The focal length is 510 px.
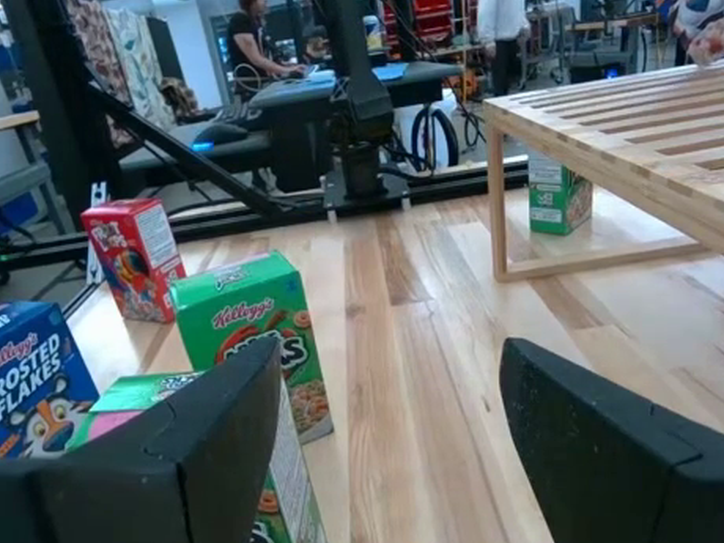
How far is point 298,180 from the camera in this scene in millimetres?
1205

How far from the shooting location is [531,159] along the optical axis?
22.56 inches

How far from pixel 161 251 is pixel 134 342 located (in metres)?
0.097

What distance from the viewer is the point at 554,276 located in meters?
0.499

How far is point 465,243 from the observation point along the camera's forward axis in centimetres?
59.9

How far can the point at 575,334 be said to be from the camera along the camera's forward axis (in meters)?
0.410

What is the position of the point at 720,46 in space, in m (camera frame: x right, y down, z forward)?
(0.261, -0.164, 0.377)

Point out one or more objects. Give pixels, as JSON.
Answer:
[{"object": "table", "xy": [331, 87]}]

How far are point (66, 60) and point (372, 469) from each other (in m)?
0.696

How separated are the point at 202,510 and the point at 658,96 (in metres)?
0.377

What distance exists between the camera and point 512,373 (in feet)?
0.326

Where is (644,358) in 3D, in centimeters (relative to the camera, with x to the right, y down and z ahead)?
(20.4, 6.3, 37.2)

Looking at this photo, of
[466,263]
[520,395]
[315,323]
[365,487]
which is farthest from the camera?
[466,263]

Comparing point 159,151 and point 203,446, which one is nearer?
point 203,446

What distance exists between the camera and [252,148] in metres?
1.184

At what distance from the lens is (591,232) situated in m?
0.577

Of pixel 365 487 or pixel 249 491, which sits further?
pixel 365 487

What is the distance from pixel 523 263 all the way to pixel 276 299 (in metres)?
0.305
